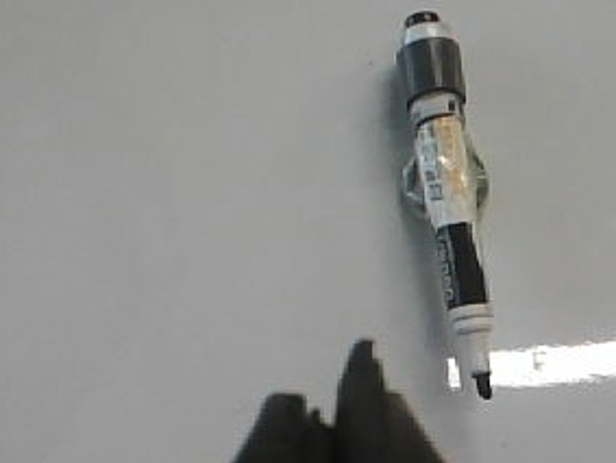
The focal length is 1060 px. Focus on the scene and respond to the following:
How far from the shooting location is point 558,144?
383mm

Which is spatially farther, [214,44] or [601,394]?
[214,44]

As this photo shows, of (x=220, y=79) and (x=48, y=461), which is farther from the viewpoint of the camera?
(x=220, y=79)

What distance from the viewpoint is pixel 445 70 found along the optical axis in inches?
14.44

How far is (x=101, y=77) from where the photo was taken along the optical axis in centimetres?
40.2

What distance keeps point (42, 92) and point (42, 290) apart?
75mm

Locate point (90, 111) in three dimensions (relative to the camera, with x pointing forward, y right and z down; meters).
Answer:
(0.399, -0.081, -0.044)

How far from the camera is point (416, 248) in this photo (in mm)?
378

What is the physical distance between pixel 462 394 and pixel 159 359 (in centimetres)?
10.6

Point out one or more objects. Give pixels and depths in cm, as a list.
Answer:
- black-and-white marker [447,198]: 35.8 cm

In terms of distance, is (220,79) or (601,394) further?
(220,79)

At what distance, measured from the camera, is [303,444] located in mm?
107

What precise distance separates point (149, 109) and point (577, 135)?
157mm

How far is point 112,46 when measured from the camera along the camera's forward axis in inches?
15.90

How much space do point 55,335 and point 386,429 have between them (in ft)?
0.971

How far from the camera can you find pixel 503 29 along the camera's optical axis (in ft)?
1.292

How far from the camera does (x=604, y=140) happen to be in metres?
0.382

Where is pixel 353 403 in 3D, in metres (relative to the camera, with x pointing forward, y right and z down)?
(0.111, 0.005, 0.018)
